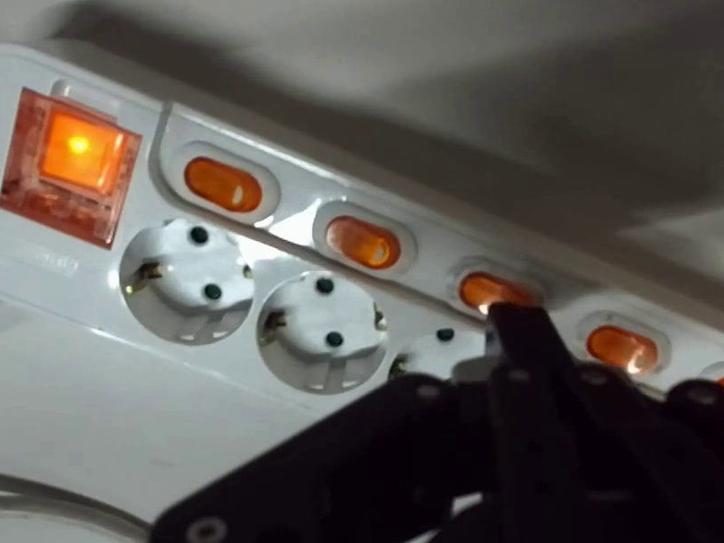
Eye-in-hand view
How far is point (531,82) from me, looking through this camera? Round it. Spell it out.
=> twenty centimetres
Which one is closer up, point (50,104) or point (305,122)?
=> point (50,104)
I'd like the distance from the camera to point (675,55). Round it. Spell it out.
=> twenty centimetres
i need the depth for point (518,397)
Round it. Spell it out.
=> twelve centimetres
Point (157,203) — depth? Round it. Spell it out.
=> nineteen centimetres
